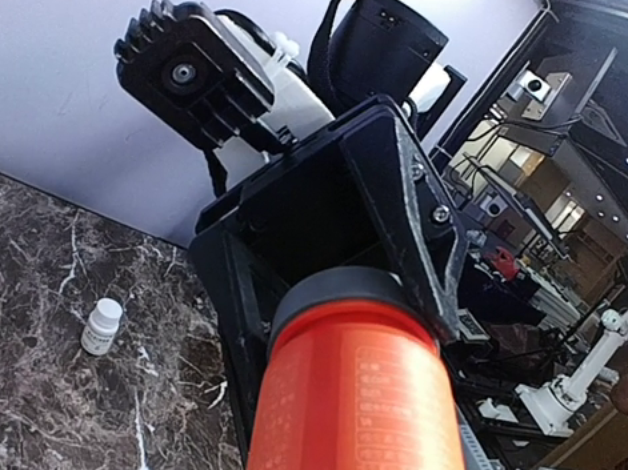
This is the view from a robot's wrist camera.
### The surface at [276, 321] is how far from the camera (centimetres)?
12.7 cm

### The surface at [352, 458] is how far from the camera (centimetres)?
7.6 cm

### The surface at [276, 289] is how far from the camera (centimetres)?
18.7 cm

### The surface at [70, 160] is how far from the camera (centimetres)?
67.2 cm

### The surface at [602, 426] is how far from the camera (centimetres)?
188.2 cm

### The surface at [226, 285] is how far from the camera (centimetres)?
15.6 cm

